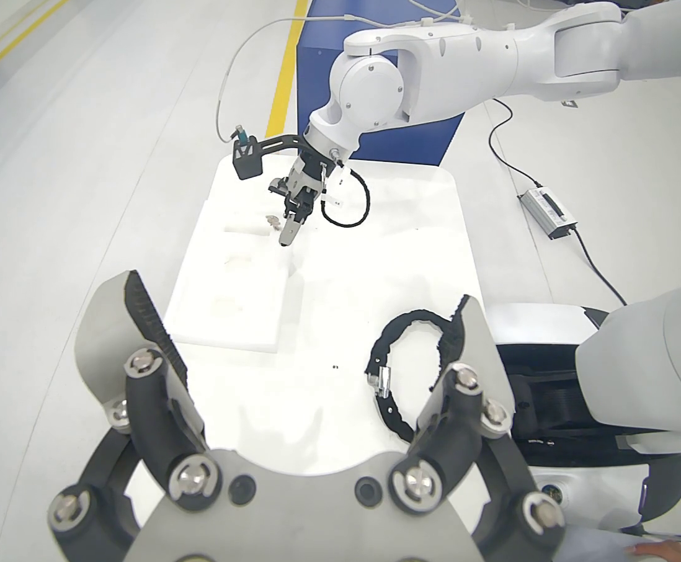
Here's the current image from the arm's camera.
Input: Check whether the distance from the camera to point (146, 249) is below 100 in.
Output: Yes
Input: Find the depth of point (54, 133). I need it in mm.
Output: 1532
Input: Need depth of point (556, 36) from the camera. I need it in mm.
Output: 345
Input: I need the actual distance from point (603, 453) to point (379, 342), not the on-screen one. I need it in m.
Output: 0.790
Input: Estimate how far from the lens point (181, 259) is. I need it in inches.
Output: 48.8
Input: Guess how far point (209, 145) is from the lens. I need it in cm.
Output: 160.0
